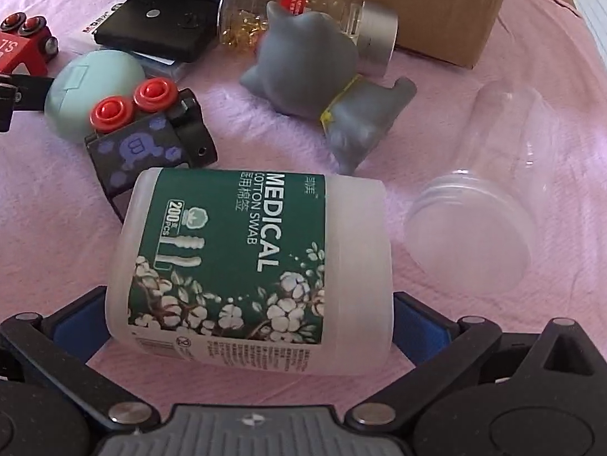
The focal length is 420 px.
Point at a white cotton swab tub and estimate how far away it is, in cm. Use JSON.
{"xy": [250, 266], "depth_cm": 11.6}
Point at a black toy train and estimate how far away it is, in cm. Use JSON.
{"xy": [151, 144], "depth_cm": 15.6}
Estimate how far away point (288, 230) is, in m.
0.122
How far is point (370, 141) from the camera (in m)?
0.159
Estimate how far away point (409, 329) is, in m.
0.110
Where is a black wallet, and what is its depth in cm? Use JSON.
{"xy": [155, 24], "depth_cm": 21.5}
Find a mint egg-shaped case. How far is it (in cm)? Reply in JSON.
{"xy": [89, 89], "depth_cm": 18.3}
